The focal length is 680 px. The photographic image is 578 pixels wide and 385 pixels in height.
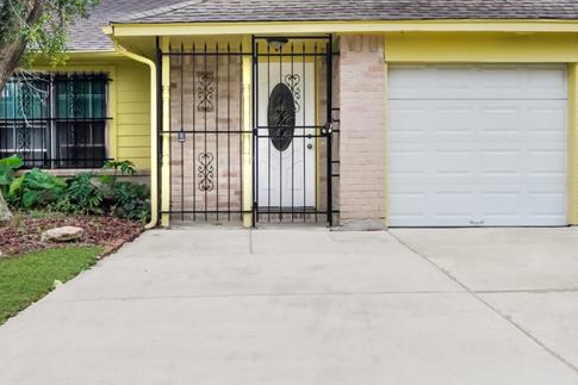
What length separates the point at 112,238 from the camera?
8625 millimetres

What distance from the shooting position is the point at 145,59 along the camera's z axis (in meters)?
9.85

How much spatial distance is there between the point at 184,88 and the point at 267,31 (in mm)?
2122

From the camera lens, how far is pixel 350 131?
928 cm

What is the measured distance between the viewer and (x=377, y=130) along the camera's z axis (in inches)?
366

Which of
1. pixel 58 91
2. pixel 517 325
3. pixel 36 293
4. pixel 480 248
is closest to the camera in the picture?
pixel 517 325

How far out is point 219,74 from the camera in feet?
35.0

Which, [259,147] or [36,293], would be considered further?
[259,147]

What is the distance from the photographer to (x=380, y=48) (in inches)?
365

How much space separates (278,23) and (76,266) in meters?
4.20

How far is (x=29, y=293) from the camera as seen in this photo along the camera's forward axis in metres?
5.64

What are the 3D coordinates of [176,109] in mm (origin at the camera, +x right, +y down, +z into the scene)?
(-1777, -1326, 10594)

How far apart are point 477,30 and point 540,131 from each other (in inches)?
70.1

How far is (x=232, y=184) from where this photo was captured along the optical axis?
10789 mm

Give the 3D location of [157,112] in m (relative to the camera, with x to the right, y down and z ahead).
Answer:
(-1.93, -1.18, 9.82)

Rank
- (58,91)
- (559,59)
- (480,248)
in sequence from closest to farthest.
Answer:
1. (480,248)
2. (559,59)
3. (58,91)

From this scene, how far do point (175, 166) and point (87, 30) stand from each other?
11.8 ft

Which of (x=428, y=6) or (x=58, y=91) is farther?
(x=58, y=91)

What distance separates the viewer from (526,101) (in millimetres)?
9597

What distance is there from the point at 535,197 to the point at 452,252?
2.67 m

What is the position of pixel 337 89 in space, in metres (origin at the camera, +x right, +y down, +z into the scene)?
(0.72, -1.54, 10.06)

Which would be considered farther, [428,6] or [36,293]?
[428,6]

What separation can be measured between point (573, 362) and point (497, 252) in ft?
12.4
